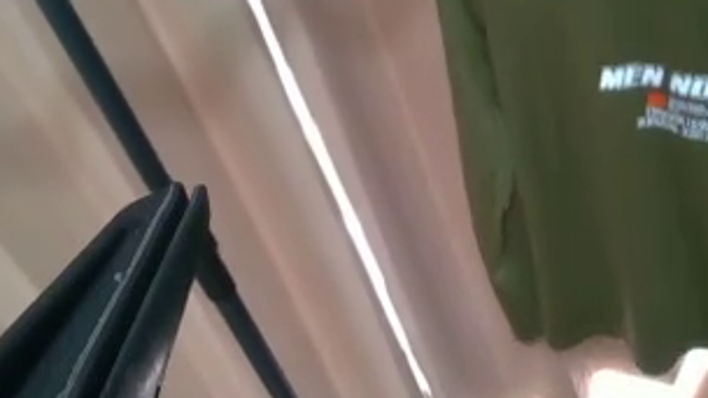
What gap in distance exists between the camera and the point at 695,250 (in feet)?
2.514

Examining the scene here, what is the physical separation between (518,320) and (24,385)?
33.88 inches

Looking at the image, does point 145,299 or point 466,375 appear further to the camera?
point 466,375

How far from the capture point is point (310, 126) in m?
0.931

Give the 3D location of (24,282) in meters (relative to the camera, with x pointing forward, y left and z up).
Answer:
(0.986, 0.409, -0.106)

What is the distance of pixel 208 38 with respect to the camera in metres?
0.860

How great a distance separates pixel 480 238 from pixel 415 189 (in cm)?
13.3

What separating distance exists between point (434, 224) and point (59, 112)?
0.479m

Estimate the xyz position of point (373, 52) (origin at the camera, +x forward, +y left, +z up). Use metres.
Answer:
(0.895, -0.026, 0.170)

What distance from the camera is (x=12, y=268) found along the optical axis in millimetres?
974

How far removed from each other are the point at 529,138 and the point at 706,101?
204mm

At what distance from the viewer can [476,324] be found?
113.7 centimetres

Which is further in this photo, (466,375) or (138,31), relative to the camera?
(466,375)

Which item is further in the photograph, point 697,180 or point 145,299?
point 697,180

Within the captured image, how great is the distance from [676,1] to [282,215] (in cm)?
55.6

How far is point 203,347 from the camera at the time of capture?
1.078 metres

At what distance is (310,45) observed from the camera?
0.881 metres

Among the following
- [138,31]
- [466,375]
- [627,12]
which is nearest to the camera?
[627,12]

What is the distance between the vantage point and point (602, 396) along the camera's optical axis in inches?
48.83

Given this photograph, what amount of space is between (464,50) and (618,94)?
167 millimetres

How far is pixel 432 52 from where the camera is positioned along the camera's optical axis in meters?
0.903

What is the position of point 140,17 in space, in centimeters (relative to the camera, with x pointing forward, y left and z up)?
(83.6, 22.2, 19.1)

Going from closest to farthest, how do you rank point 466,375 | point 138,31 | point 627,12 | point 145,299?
point 145,299
point 627,12
point 138,31
point 466,375
